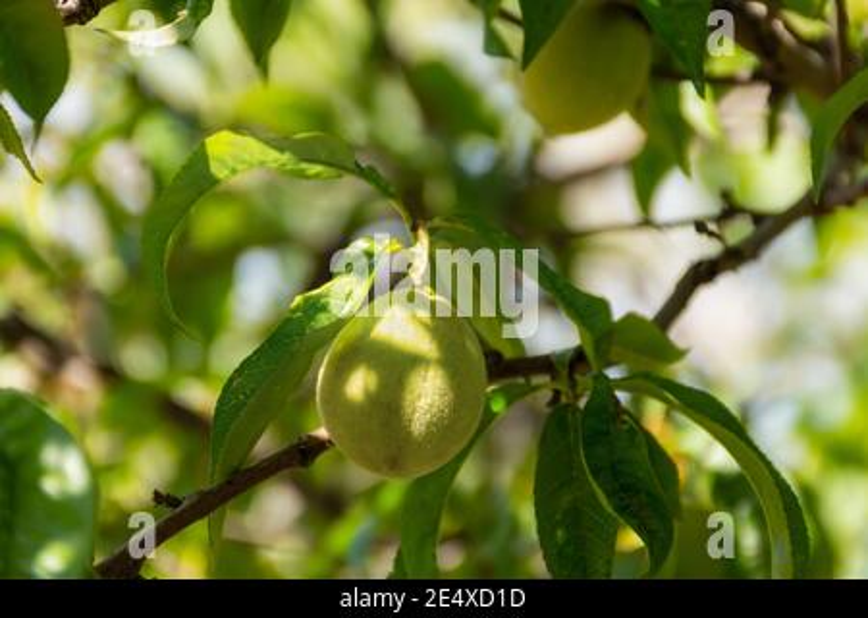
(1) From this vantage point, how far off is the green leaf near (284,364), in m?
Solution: 0.688 m
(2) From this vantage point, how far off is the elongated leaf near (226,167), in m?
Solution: 0.710 m
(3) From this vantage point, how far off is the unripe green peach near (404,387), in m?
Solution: 0.688 m
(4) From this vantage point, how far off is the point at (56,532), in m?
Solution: 0.619 m
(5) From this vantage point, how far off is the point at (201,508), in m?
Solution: 0.694 m
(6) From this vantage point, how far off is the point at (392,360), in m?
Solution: 0.689 m
